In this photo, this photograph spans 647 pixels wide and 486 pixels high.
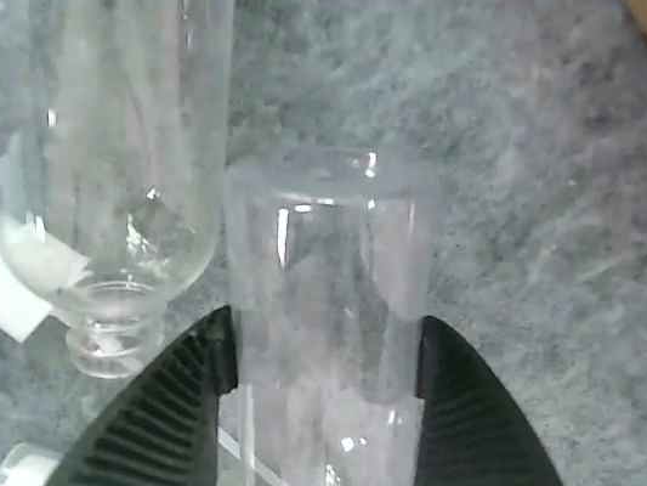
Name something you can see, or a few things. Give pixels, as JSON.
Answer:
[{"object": "capless clear bottle", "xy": [328, 255]}]

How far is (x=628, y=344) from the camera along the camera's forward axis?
0.480 feet

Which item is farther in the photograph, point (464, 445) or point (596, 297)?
point (596, 297)

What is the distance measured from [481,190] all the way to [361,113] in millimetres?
35

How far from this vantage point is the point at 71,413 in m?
0.155

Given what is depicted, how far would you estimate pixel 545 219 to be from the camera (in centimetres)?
13.6

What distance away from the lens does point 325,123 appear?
129 mm

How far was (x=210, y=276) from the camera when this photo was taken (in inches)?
5.61

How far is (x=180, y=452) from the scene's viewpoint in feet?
0.296

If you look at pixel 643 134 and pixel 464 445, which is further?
pixel 643 134

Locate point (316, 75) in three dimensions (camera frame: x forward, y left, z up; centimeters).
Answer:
(12.6, 0.2, 3.8)

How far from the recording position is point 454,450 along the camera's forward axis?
0.090m

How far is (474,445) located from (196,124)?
3.61 inches

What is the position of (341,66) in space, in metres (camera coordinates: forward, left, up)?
(0.125, -0.004, 0.040)

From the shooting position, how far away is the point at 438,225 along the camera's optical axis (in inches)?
5.38

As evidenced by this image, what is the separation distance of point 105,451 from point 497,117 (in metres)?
0.106

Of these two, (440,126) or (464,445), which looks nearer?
(464,445)

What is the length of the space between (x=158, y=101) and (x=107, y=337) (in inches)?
2.54
